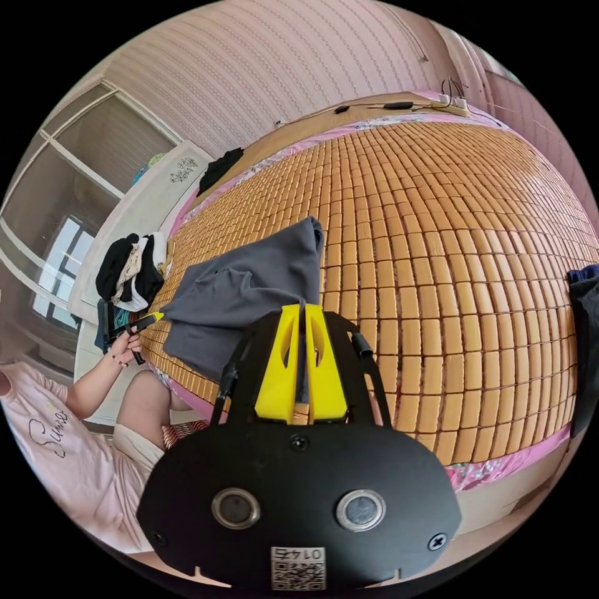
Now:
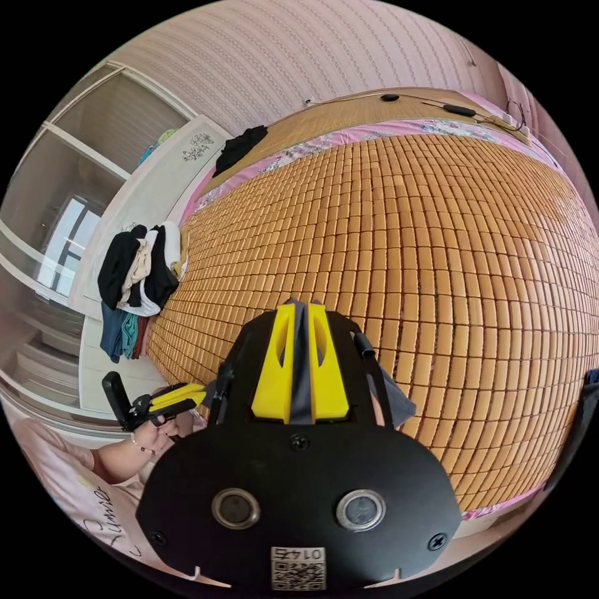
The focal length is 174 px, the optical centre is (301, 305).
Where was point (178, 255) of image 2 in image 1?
[164, 258]
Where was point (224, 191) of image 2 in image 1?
[204, 205]
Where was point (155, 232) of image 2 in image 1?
[146, 239]
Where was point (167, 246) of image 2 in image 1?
[155, 250]
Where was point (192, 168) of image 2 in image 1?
[178, 189]
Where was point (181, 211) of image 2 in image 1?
[169, 228]
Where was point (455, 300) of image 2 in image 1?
[345, 229]
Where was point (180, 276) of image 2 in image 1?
[165, 275]
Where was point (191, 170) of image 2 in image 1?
[178, 190]
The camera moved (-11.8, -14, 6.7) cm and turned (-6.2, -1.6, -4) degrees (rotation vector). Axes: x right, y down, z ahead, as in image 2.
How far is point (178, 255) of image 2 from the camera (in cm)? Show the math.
Match in image 1: (164, 258)
Lens distortion: too large to triangulate
Depth ≈ 59.6 cm
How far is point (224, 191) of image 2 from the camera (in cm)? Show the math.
Match in image 1: (204, 205)
Lens distortion: too large to triangulate
Depth ≈ 73.4 cm
